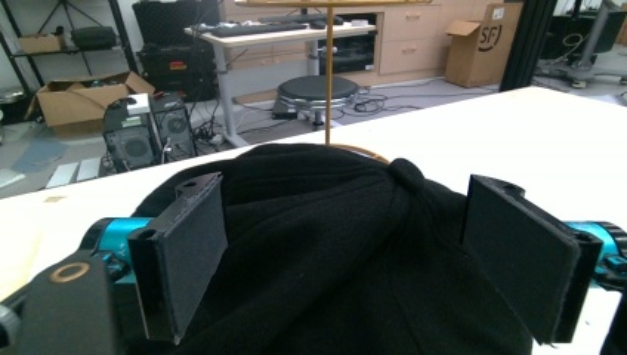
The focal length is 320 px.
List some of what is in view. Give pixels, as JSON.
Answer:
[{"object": "hat", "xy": [333, 244]}]

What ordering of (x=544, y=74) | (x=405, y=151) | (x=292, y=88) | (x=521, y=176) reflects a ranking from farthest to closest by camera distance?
1. (x=544, y=74)
2. (x=292, y=88)
3. (x=405, y=151)
4. (x=521, y=176)

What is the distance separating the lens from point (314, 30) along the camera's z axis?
151.2cm

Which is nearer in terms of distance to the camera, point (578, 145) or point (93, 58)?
point (578, 145)

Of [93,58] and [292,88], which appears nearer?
[292,88]

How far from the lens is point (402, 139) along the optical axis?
459mm

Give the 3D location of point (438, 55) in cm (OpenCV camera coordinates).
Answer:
(117.4, -115.0, 300.9)

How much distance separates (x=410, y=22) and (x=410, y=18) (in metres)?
0.035

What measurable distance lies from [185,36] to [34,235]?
2597 mm

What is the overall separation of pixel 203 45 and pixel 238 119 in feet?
2.241

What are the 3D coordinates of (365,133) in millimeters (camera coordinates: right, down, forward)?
(78, -65, 479)

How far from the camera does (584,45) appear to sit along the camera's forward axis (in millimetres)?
3025

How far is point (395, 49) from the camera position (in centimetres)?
282.1

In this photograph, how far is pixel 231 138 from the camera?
185.4 cm

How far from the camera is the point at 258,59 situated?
1.810 meters

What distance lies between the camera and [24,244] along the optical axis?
0.290 metres

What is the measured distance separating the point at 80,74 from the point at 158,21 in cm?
72.1

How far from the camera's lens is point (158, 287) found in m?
0.065
